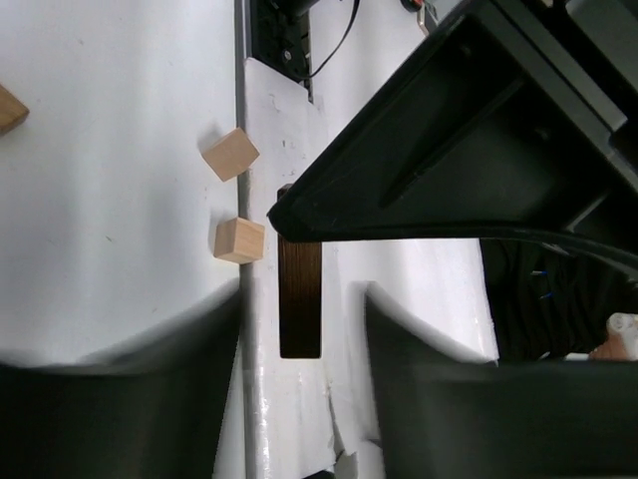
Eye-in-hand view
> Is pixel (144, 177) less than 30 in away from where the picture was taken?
yes
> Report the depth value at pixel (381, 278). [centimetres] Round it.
Roughly 52 cm.
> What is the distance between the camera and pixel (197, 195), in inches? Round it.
Roughly 13 in.
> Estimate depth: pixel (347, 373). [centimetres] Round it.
Approximately 42 cm.
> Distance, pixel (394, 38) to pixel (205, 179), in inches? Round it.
Around 21 in.
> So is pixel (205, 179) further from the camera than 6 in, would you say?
yes
